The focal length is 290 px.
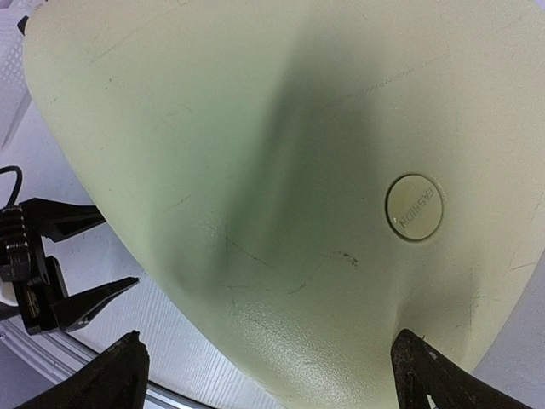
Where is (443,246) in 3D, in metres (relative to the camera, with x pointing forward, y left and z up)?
(0.093, -0.065, -0.015)

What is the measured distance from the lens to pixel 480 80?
0.10m

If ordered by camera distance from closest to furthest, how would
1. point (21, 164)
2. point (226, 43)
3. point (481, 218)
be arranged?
point (481, 218)
point (226, 43)
point (21, 164)

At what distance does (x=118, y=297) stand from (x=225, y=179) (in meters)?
0.31

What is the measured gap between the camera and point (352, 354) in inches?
3.93

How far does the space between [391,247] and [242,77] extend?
88 millimetres

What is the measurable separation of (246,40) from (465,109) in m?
0.10

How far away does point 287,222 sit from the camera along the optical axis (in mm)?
104

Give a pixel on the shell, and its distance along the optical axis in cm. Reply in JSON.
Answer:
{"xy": [281, 153], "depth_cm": 10.7}

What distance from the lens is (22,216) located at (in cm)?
17.9

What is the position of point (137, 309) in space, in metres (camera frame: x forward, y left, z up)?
(0.329, 0.162, -0.131)

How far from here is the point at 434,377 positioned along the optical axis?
2.49 inches

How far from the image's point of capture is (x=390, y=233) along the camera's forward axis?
0.322ft

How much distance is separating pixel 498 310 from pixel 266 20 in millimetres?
157

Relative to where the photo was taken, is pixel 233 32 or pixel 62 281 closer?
pixel 233 32

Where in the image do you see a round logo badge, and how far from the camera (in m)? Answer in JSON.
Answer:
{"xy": [415, 209], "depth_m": 0.096}

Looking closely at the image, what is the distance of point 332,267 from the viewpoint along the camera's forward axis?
0.331ft

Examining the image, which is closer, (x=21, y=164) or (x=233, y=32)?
(x=233, y=32)

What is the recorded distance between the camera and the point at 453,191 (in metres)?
0.09
